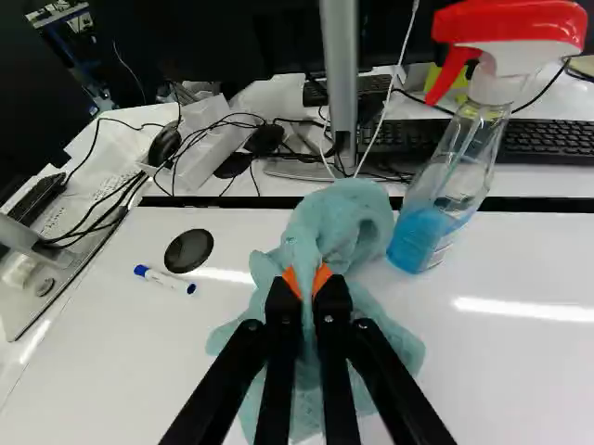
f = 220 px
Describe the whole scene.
A black gripper with orange tips grasps a teal cloth on a white tabletop. A clear spray bottle with a red and white nozzle and blue liquid stands to the right, while a marker and a round black object lie to the left. Behind them is another white desk with keyboards, tangled cables and monitors.
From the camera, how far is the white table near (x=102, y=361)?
28.6 cm
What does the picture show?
A gripper pinches a light teal cloth over a white table, with a spray bottle, a marker and computer equipment nearby.
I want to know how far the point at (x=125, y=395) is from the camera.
25.9 cm
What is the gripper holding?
It is holding a light teal cloth.
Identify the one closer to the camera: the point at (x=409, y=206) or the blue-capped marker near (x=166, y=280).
the point at (x=409, y=206)
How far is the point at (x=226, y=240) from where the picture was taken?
37.8 cm
